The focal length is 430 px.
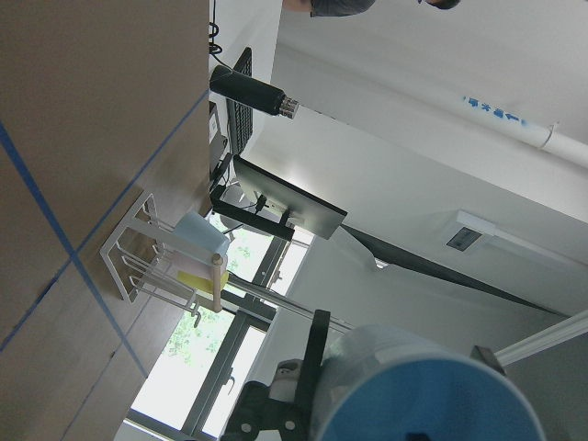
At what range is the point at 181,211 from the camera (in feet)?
3.120

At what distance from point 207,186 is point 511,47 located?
217.8cm

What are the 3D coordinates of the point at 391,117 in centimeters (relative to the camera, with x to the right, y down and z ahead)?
(56.0, -61.0, 246.0)

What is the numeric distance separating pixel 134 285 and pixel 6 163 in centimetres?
46.0

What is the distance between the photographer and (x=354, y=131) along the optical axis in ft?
7.910

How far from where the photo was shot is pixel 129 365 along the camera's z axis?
3.412 ft

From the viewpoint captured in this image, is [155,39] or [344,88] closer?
[155,39]

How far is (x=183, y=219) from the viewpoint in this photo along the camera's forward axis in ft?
2.374

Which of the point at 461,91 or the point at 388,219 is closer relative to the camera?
the point at 461,91

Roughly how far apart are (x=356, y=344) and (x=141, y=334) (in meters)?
0.936

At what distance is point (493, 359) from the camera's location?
224 millimetres

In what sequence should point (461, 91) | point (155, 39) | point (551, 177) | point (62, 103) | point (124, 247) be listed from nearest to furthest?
point (62, 103), point (155, 39), point (124, 247), point (551, 177), point (461, 91)

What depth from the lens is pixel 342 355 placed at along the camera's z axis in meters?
0.226

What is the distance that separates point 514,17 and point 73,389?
2.602m

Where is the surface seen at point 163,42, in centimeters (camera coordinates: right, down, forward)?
(-18.1, -24.8, 58.7)

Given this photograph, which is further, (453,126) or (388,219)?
(388,219)

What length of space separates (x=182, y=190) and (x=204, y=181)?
0.123 meters

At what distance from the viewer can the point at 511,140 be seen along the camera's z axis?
2501 millimetres

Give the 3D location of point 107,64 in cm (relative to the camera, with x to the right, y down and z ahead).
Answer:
(-21.5, -18.2, 49.2)

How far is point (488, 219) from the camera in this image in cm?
257.1

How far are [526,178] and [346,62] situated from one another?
3.978 feet

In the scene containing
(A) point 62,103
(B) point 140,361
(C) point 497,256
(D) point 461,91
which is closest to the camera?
(A) point 62,103

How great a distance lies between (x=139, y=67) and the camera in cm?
55.6
